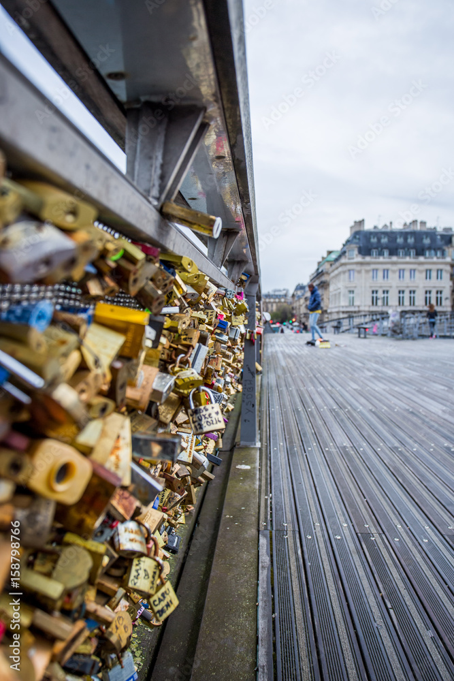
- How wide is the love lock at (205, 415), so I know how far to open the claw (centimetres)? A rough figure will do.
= 5
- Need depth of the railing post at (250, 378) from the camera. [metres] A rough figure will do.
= 2.19
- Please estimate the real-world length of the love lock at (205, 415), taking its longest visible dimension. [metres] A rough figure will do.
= 0.07
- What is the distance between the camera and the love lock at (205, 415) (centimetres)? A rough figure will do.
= 73
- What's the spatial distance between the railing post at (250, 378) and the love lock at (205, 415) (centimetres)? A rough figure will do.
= 147
